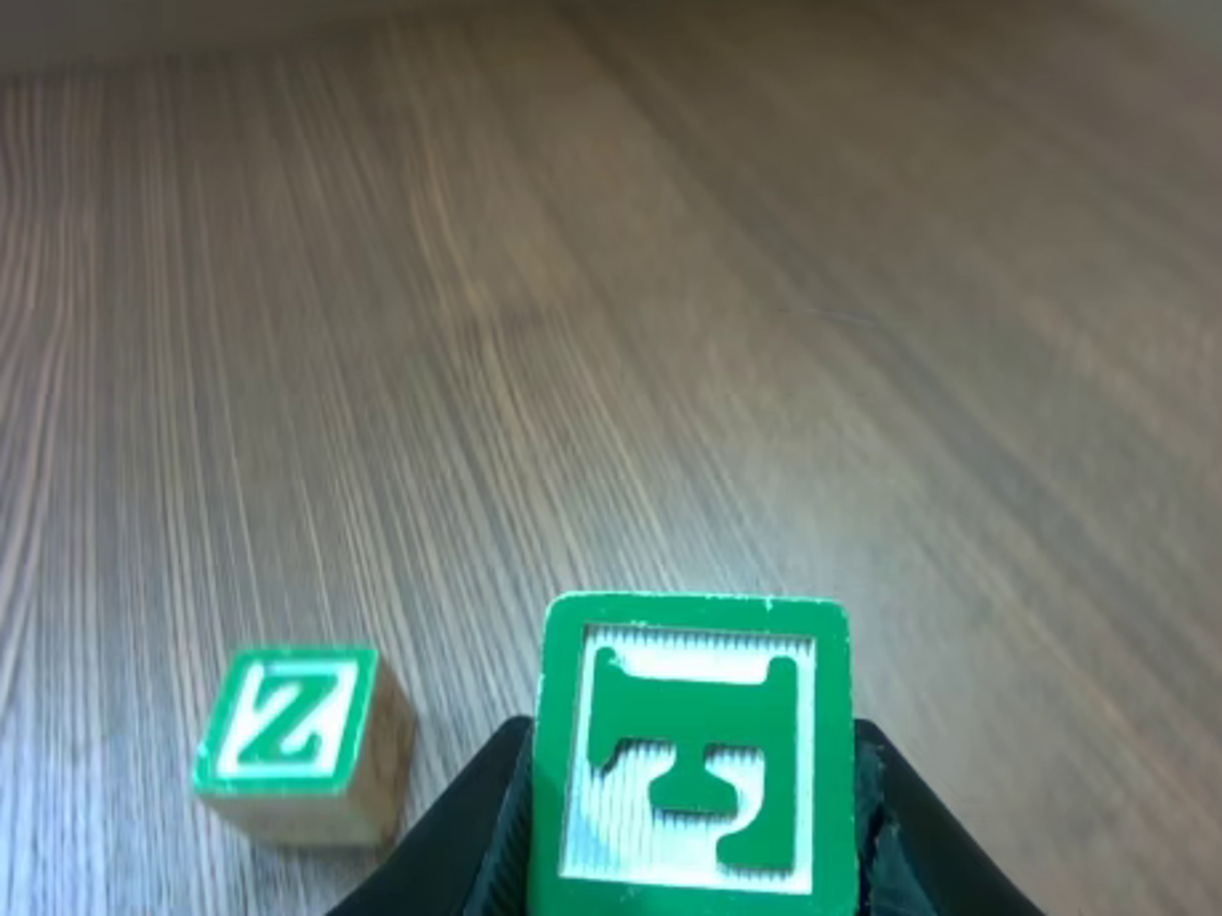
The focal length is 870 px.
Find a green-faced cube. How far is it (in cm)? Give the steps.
Position in the image: (696, 683)
Opposite edges: (534, 757), (854, 761)
Size in pixels = sqrt((854 - 534)^2 + (761 - 757)^2) = 320 px
Actual size ≈ 3.0 cm
Depth = focal length * actual size / size in pixels = 870 * 3.0 / 320 = 8.2 cm
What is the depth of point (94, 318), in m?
0.292
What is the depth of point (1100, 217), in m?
0.325
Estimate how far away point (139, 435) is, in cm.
25.5
